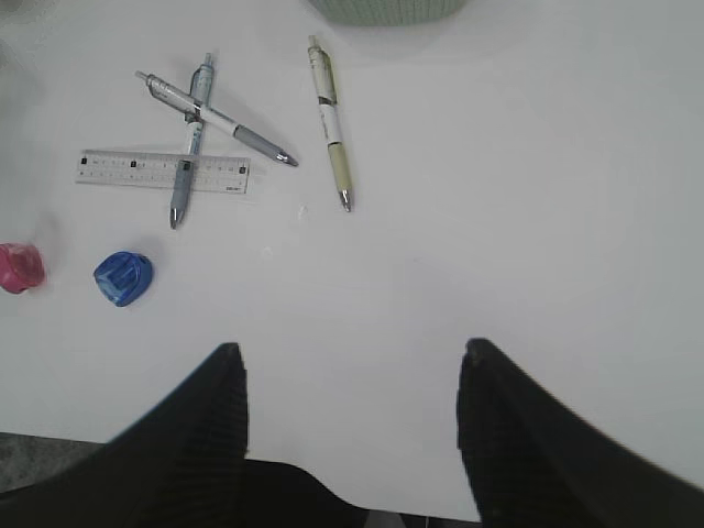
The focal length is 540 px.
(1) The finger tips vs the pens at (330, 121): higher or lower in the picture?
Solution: Lower
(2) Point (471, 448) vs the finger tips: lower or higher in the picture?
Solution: Lower
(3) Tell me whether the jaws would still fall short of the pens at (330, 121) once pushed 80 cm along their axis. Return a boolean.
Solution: False
